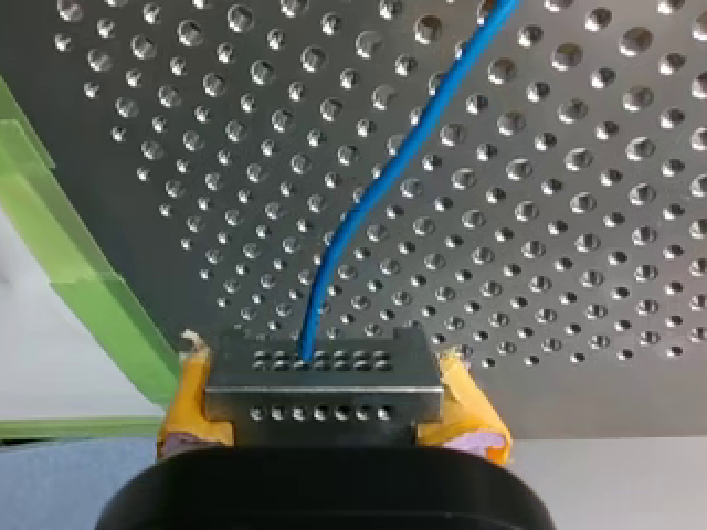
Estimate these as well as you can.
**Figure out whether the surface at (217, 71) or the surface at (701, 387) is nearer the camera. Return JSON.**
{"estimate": "surface at (217, 71)"}

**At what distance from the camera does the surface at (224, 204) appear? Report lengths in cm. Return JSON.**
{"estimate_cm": 28.8}

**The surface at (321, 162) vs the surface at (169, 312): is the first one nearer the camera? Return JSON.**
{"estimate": true}

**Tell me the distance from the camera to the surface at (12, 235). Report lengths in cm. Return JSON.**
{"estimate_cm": 32.6}

